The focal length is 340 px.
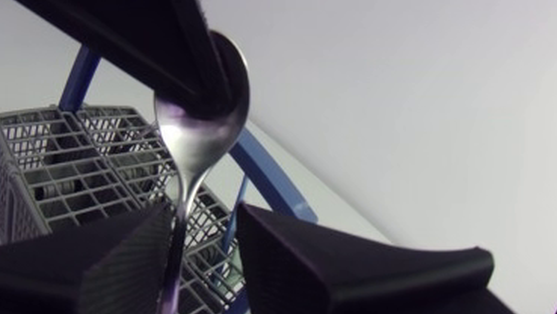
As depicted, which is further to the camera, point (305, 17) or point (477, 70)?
point (305, 17)

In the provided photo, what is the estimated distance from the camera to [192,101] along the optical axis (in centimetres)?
9.7

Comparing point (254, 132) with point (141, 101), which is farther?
point (254, 132)

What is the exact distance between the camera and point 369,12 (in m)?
0.63

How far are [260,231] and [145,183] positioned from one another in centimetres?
20.2

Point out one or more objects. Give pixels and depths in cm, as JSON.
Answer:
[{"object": "shiny metal spoon", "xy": [209, 113], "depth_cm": 10.4}]

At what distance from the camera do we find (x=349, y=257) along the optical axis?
5.5 cm

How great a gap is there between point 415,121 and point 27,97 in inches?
26.75

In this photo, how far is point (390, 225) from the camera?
0.70 m

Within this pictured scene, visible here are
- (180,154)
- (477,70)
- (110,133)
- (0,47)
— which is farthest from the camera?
(477,70)

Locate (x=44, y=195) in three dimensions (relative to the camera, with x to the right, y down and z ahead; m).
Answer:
(-0.146, 0.029, 0.181)

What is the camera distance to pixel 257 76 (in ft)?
2.49

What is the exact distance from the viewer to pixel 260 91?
76.3 centimetres

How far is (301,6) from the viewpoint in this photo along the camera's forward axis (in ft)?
2.23

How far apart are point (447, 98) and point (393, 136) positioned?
13.4 centimetres

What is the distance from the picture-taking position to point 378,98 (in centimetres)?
66.0

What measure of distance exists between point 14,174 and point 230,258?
15.9 centimetres

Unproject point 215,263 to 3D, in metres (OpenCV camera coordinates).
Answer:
(-0.041, 0.074, 0.226)
